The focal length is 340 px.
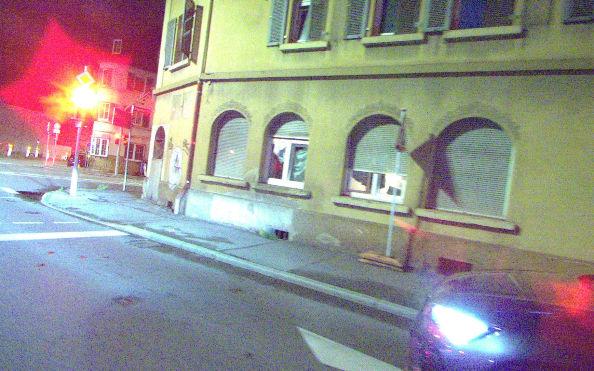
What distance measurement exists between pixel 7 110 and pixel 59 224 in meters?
73.5

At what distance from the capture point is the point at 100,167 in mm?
30633

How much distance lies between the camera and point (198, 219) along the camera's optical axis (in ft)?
31.1

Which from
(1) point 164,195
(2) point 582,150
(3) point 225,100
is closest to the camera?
(2) point 582,150

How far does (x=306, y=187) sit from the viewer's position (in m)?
7.99

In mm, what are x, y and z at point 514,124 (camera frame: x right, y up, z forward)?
(3934, 1063, 6130)

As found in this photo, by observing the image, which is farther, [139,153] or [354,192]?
[139,153]

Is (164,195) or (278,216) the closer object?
(278,216)

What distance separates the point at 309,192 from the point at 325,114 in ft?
5.84

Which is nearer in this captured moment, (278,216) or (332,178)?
(332,178)

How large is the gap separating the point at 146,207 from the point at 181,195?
1.89 meters

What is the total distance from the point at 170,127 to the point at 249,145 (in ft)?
13.4

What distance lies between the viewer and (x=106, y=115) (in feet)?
114

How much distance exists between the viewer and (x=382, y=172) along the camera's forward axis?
7.39 m

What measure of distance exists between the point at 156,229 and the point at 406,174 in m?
5.63

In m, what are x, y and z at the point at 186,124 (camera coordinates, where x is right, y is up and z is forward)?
(-3.42, 1.80, 10.41)

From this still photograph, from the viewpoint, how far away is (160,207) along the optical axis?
11.0 metres

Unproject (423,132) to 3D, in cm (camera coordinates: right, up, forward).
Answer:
(255, 104, 682)

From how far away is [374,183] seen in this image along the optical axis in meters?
7.52

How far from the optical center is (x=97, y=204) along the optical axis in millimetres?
10629

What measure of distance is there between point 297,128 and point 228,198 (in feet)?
8.40

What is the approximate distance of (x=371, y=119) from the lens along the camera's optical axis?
7.55 m

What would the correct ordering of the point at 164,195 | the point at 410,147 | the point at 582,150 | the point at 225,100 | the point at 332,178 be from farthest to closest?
the point at 164,195 → the point at 225,100 → the point at 332,178 → the point at 410,147 → the point at 582,150
